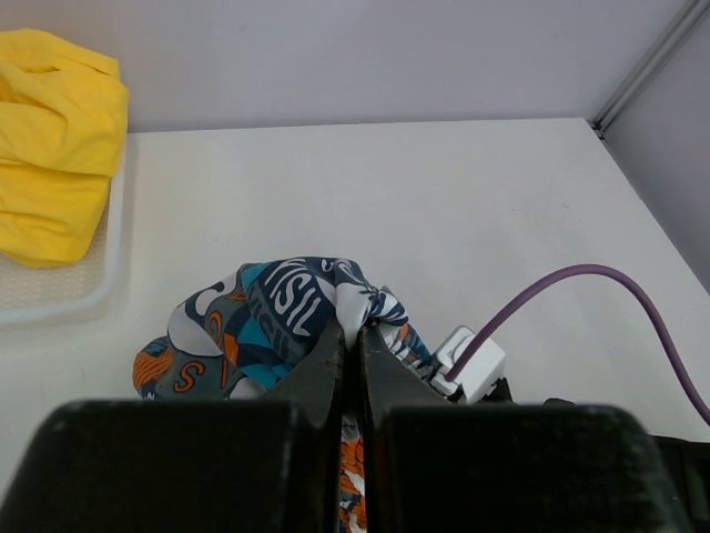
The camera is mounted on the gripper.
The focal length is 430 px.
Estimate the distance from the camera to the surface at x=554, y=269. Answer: Around 28.0 in
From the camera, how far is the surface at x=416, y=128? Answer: Around 32.6 in
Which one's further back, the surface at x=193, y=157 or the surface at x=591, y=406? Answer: The surface at x=193, y=157
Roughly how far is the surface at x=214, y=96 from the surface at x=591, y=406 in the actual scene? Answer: Around 29.6 in
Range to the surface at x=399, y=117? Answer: Around 32.4 in
